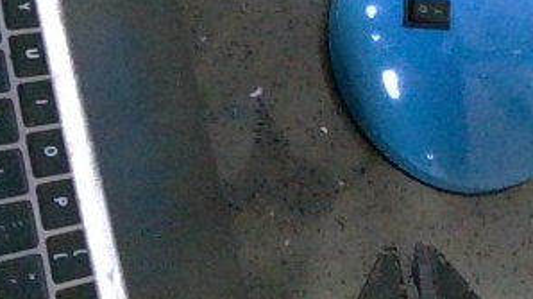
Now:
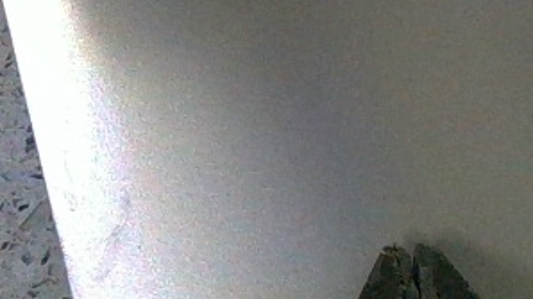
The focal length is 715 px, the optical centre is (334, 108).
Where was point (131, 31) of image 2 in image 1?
out of view
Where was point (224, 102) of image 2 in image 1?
out of view
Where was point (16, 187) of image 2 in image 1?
out of view
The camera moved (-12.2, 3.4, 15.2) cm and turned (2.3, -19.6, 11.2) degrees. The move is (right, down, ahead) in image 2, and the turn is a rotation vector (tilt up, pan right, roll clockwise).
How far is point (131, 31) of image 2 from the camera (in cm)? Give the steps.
In image 1: out of view, so can't triangulate
Estimated depth ~ 11.9 cm
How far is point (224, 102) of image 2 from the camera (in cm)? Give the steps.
In image 1: out of view, so can't triangulate
Estimated depth ~ 11.3 cm
